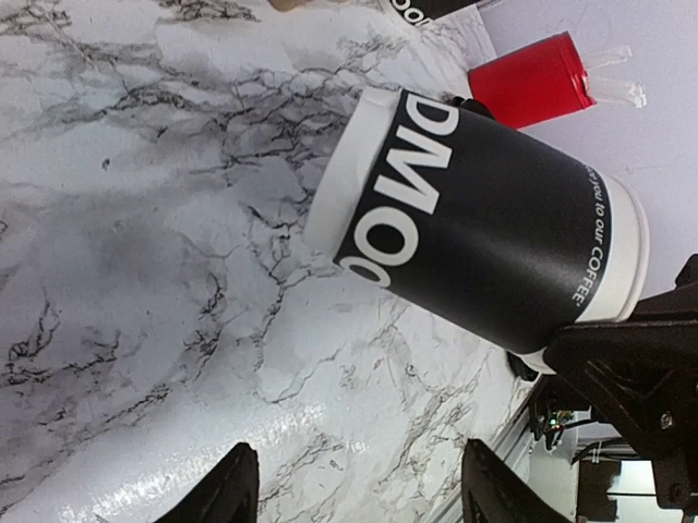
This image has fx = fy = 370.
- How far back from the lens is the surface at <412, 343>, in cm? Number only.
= 26.0
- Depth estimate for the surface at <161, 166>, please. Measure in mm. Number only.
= 149
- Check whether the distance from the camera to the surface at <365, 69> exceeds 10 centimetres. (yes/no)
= Yes
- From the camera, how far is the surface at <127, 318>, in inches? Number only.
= 5.1
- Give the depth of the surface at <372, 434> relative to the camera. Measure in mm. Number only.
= 218
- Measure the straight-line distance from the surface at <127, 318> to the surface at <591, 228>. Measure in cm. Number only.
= 17.5
